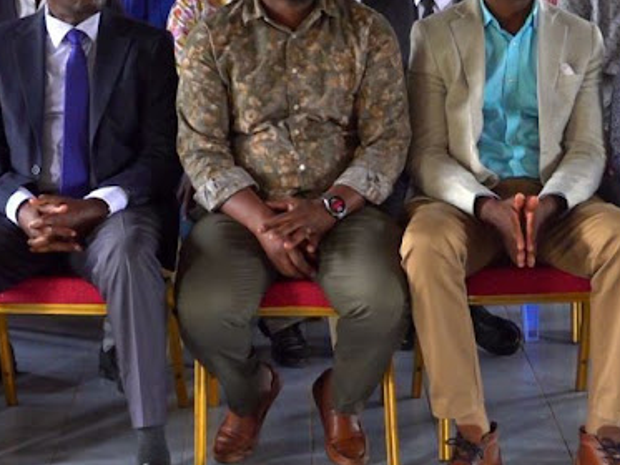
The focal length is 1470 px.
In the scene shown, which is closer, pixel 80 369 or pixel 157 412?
pixel 157 412

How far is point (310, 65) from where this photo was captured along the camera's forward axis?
12.9 feet

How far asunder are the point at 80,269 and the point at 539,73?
133cm

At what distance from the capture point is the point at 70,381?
15.1ft

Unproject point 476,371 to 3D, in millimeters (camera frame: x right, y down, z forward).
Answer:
(419, 350, 3701)

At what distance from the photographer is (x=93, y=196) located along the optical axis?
391 cm

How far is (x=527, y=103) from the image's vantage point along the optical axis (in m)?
4.01

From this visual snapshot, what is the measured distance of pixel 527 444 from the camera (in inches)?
156

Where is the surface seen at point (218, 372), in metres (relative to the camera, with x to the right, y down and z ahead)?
(-0.23, 0.36, 3.81)

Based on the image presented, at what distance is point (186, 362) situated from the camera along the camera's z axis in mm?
4730

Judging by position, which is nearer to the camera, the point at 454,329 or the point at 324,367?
the point at 454,329

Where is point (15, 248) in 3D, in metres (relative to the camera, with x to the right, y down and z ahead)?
(-0.76, 0.04, 3.88)

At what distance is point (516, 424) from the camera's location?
4.12 m

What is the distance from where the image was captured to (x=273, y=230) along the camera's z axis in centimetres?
371

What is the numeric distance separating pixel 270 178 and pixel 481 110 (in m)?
0.61

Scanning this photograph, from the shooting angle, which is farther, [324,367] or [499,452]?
[324,367]

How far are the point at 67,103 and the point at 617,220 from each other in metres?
1.52

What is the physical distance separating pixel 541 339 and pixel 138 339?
1666mm

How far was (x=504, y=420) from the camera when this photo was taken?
163 inches

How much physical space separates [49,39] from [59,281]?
73 cm

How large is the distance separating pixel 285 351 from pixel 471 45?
1234 mm
